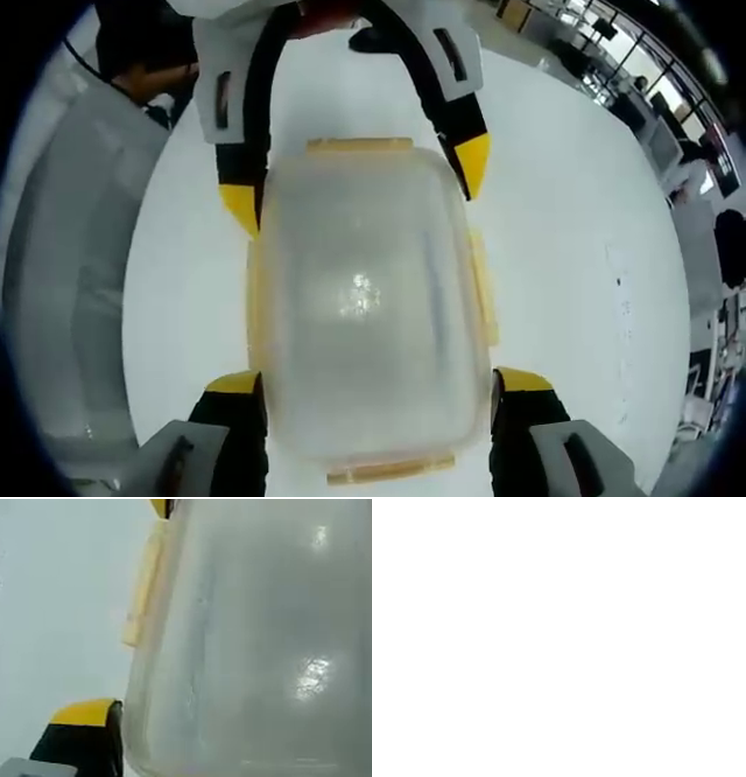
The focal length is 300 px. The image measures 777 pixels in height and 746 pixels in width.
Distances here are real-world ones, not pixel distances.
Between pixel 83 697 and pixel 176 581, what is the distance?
0.127 m

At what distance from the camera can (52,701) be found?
0.235 meters

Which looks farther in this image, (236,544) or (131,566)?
(131,566)

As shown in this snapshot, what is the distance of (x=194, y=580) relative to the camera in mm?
159

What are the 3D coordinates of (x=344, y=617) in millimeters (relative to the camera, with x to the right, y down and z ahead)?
(73, -7, 123)

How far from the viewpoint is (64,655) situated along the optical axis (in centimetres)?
24.1

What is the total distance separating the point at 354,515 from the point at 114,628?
184 millimetres

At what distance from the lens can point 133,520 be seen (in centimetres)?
25.3

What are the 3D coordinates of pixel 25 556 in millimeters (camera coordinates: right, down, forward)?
(-202, -80, 313)

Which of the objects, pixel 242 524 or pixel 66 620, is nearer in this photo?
pixel 242 524

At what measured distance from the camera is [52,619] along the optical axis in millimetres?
260

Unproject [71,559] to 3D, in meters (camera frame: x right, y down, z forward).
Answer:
(-0.117, -0.068, 0.272)

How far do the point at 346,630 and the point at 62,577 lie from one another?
0.827ft

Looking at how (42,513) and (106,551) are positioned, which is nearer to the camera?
(106,551)

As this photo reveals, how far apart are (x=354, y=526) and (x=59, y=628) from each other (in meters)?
0.245

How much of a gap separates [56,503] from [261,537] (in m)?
0.292

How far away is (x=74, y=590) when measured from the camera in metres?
0.257

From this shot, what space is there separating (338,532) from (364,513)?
0.020m

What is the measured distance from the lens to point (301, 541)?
14.1cm

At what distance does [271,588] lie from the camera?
0.143m

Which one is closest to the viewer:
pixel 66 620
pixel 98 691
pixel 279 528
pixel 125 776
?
pixel 279 528

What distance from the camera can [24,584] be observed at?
29.7 cm

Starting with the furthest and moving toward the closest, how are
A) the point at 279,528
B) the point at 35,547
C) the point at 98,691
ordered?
the point at 35,547 → the point at 98,691 → the point at 279,528
